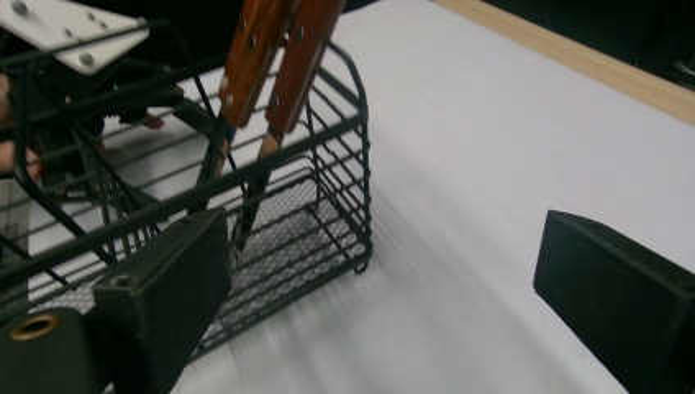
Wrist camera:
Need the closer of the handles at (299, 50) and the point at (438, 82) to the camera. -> The handles at (299, 50)
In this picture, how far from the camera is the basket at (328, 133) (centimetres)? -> 13.0 centimetres
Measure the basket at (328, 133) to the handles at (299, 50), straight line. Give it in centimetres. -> 3.1 centimetres
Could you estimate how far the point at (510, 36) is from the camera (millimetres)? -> 455 millimetres
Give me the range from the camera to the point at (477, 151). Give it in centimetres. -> 29.8 centimetres
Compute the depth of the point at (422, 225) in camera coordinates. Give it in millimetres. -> 254 millimetres
